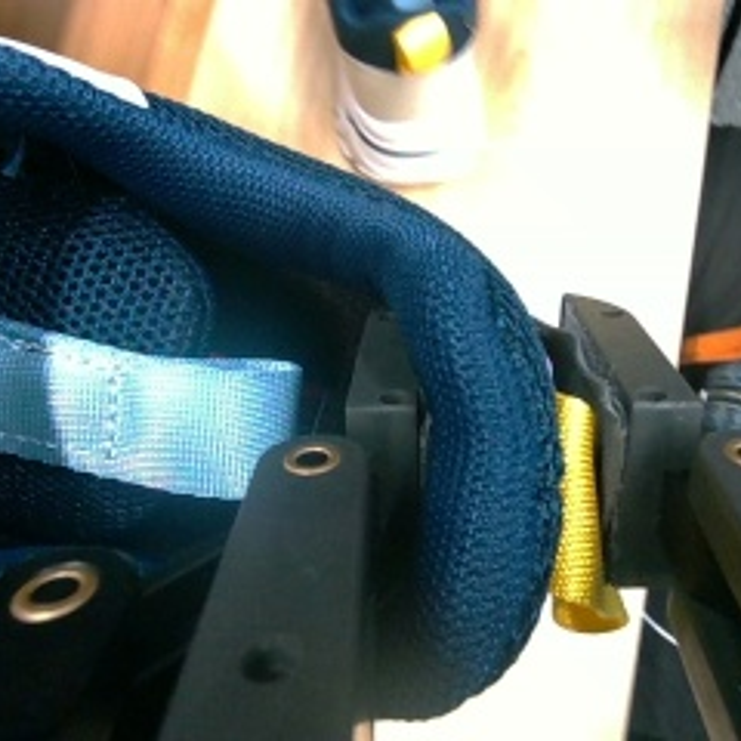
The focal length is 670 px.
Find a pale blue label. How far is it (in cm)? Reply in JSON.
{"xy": [103, 406], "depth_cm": 10.3}
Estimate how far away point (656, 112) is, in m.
0.40
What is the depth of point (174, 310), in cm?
10.9
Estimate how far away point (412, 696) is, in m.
0.08
